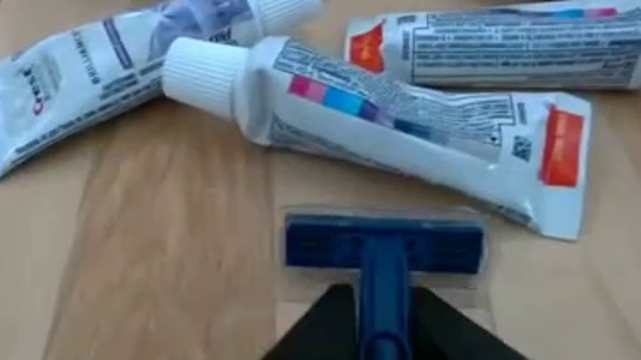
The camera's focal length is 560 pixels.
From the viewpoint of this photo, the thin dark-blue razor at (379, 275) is 100 millimetres away.
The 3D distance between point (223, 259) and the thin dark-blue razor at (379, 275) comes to 37 millimetres.
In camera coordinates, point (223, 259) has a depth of 119 millimetres.
